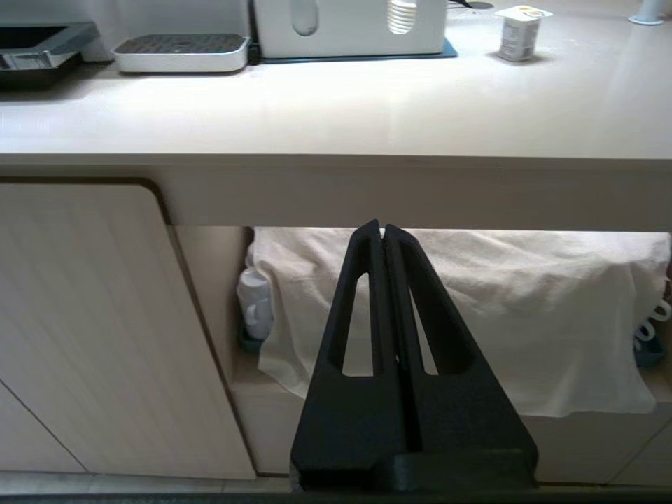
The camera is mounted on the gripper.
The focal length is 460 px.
Relative to the camera, pixel column 541, row 243 sits at a depth of 31 inches.
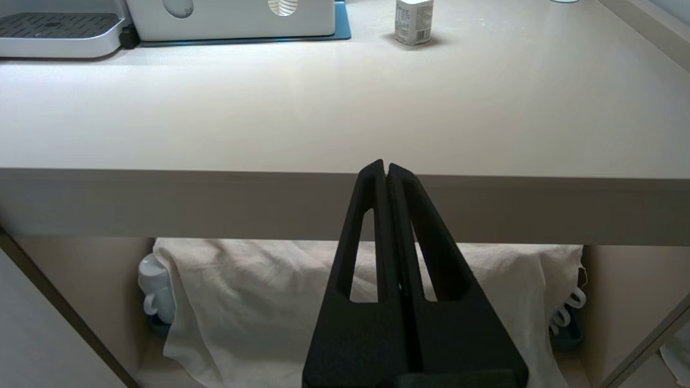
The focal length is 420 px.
Relative to the camera, pixel column 119, row 313 sits at a depth of 27 inches.
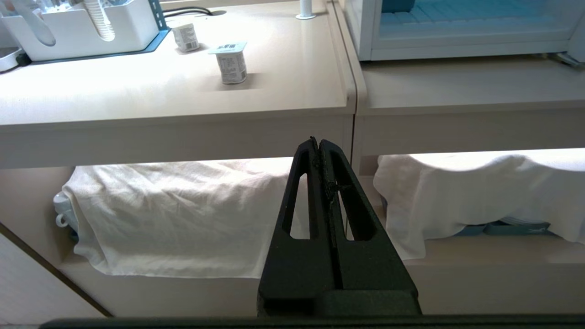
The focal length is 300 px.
Relative to the camera, pixel column 411, row 169 sits at a depth of 29 inches.
